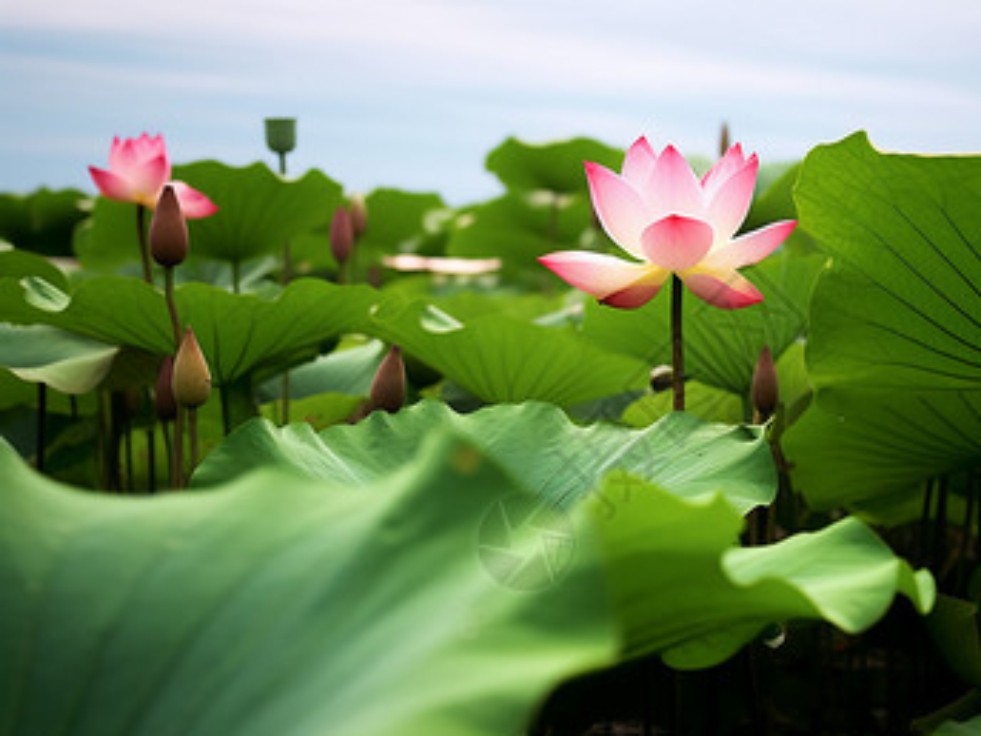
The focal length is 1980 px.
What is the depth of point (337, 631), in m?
1.20
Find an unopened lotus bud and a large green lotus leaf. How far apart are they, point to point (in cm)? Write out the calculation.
Unopened lotus bud: pixel (189, 375), depth ≈ 176.1 cm
Large green lotus leaf: pixel (520, 449), depth ≈ 175.6 cm
Difference in the image plane ≈ 30.2 cm
Depth difference = 176.1 − 175.6 = 0.5 cm
Straight-line distance = √(difference in the image plane² + depth difference²) = √(30.2² + 0.5²) = 30.2 cm
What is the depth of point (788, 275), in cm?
225.6
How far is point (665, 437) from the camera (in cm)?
176.0
